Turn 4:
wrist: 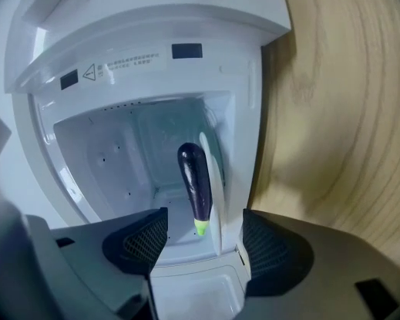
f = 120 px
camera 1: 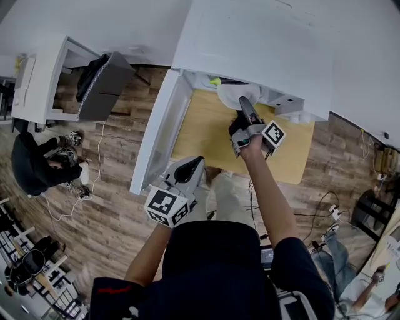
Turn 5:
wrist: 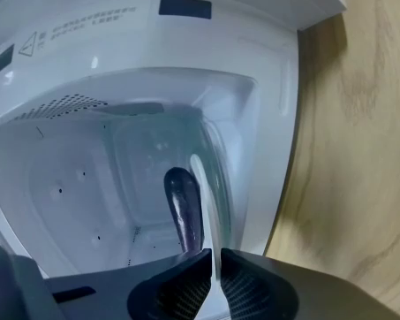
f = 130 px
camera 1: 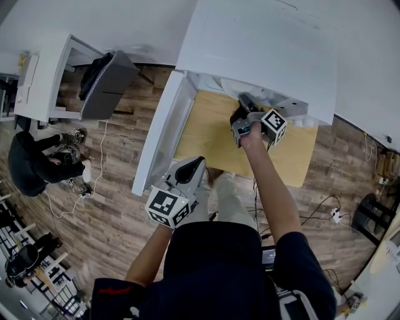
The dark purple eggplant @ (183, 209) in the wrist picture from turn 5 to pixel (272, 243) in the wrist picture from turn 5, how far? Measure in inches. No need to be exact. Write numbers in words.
Four inches
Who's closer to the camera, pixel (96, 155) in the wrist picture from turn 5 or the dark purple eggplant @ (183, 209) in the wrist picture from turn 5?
The dark purple eggplant @ (183, 209) in the wrist picture from turn 5
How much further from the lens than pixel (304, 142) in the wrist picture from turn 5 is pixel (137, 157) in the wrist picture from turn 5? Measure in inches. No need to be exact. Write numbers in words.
Seven inches
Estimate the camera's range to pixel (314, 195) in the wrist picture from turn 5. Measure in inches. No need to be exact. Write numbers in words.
Three inches
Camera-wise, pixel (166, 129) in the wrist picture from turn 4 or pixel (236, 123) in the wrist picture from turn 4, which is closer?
Pixel (236, 123) in the wrist picture from turn 4
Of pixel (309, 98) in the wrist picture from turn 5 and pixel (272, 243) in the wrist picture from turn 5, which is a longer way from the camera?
Pixel (272, 243) in the wrist picture from turn 5
